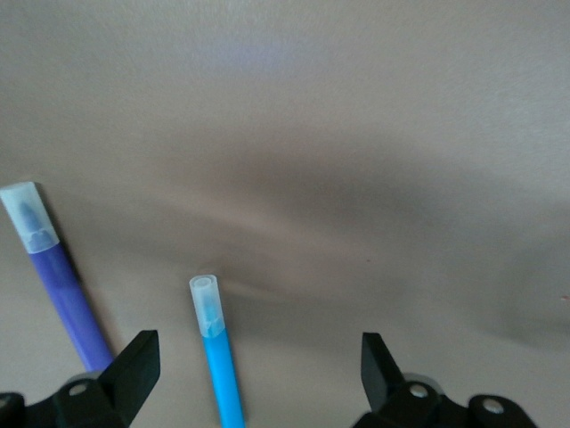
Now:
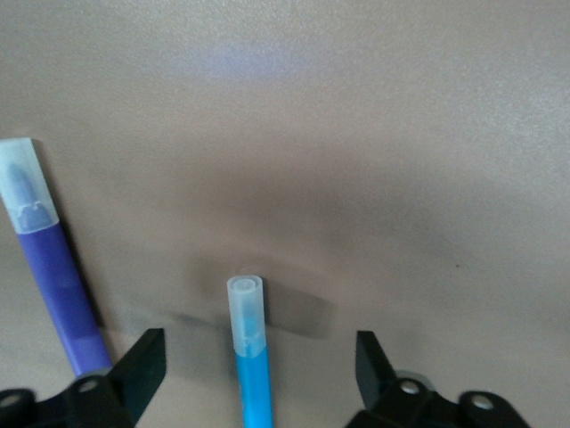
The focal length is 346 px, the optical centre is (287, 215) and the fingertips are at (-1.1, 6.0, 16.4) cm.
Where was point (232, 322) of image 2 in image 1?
[196, 310]
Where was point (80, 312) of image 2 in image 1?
[81, 311]
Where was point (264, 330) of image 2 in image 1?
[222, 315]
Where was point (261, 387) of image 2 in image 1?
[224, 359]
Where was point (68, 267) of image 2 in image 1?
[68, 278]
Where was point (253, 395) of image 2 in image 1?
[218, 366]
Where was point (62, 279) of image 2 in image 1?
[65, 288]
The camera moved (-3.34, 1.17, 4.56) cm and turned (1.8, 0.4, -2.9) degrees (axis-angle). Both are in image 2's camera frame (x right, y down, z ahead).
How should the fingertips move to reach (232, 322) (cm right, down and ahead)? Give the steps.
In image 1: (196, 310)
Lens distortion: small
With the camera's turn undone = (196, 310) rotated by (-1.8, -0.4, 2.9) degrees = (188, 317)
Parallax in x = 188 - 232 = -44 px
Pixels from centre = 188 - 287 = -99 px
Depth = (focal length * move right - pixels from centre * move ahead) / parallax = (346 * (-3.34) - (-99) * 4.56) / (-44) = (-1155.64 - (-451.44)) / (-44) = -704.2 / (-44) = 16.0 cm
Right of the camera = (x - centre x) * depth / focal length = (232 - 287) * 16.0 / 346 = -2.5 cm
Down from the camera = (y - centre y) * depth / focal length = (322 - 215) * 16.0 / 346 = 4.9 cm
From the fingertips = (right, down, depth) - fingertips = (-2.5, 4.9, 16.0) - (-1.1, 6.0, 16.4) = (-1.4, -1.1, -0.4) cm
Between the fingers? maybe
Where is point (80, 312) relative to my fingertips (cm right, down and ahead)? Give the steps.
In image 1: (81, 311)
Lens distortion: small, but the parallax is too slight for a reliable depth
Depth by eye ~ 15.4 cm
Right of the camera = (x - centre x) * depth / focal length = (80 - 287) * 15.4 / 346 = -9.2 cm
Down from the camera = (y - centre y) * depth / focal length = (312 - 215) * 15.4 / 346 = 4.3 cm
From the fingertips = (right, down, depth) - fingertips = (-9.2, 4.3, 15.4) - (-1.1, 6.0, 16.4) = (-8.1, -1.7, -1.0) cm
Between the fingers? no
